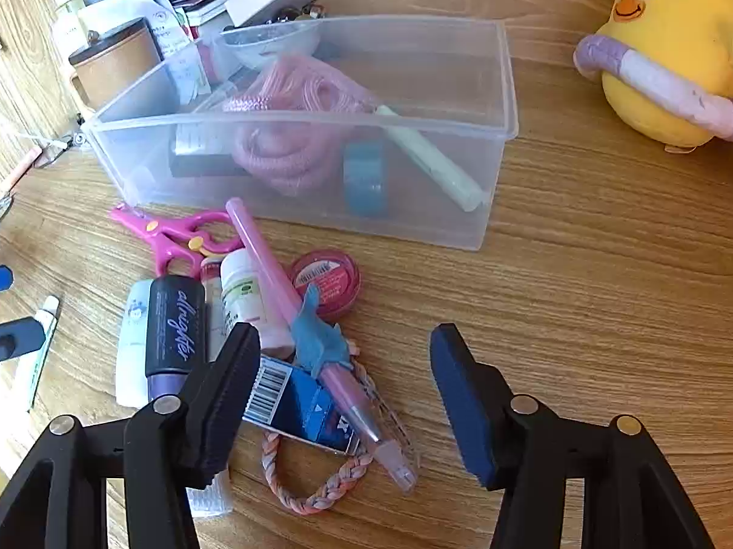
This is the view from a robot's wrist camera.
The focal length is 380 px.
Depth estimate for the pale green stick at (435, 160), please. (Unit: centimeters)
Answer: 14.7 centimeters.
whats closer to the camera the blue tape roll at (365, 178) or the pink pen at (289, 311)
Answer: The pink pen.
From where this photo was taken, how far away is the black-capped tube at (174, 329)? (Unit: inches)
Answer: 5.3 inches.
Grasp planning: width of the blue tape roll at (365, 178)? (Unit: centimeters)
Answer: 2.1 centimeters.
